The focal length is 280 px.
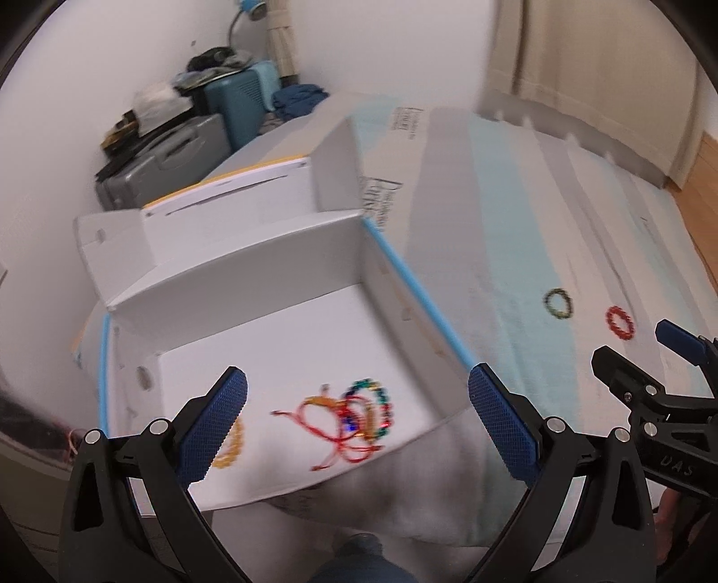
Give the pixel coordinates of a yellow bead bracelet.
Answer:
(231, 444)

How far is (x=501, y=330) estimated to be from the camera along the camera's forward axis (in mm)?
352

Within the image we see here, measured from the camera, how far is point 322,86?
1008mm

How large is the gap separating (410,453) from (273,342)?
0.216 metres

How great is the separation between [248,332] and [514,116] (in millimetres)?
1323

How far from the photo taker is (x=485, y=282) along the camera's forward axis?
40.6 centimetres

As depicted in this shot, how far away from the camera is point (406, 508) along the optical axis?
0.753ft

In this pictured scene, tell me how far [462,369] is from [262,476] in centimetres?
23.8

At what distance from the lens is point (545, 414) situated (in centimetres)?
27.5

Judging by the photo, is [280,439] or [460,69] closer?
[280,439]

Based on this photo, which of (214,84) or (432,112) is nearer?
(214,84)

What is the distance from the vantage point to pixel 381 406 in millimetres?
295

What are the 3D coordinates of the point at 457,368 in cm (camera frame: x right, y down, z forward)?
(8.7, 6.4, 22.2)

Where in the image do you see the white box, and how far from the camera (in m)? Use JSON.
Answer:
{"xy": [251, 322], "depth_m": 0.362}

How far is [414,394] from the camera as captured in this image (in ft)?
0.998

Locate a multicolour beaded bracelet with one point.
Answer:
(355,412)

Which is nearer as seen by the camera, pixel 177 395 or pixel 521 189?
pixel 177 395

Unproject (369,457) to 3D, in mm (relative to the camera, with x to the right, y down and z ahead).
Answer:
(13, 175, 260)

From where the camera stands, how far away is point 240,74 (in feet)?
2.321

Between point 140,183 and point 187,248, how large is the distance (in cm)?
33.1
